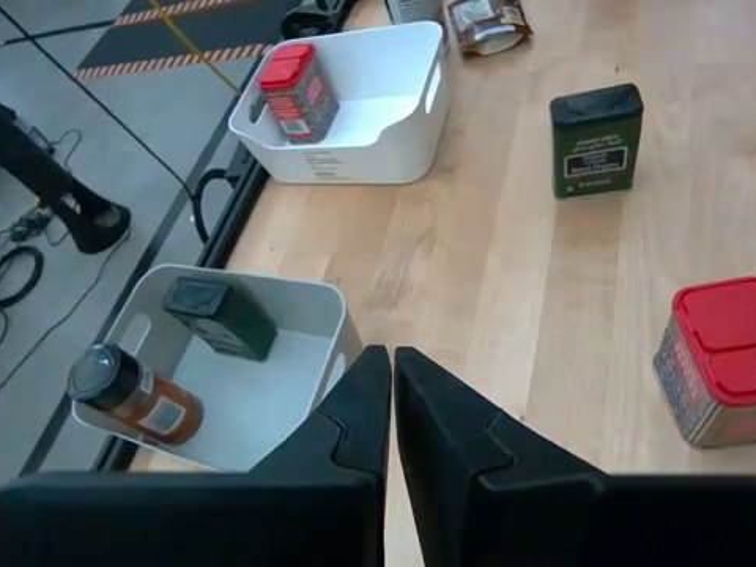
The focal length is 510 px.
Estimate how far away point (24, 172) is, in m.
1.77
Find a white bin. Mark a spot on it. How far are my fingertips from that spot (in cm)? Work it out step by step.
Where the fingertips would meet: at (388, 377), depth ≈ 11.0 cm
White bin: at (361, 109), depth ≈ 56.2 cm
Ahead = object depth − fingertip depth = 56.2 − 11.0 = 45.2 cm
Right of the fingertips ≈ 1.2 cm
Down from the fingertips ≈ -21.6 cm
Total distance = √(ahead² + right² + down²) = √(45.2² + 1.2² + (-21.6)²) = 50.1 cm
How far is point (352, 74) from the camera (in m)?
0.54
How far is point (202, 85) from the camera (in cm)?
240.6
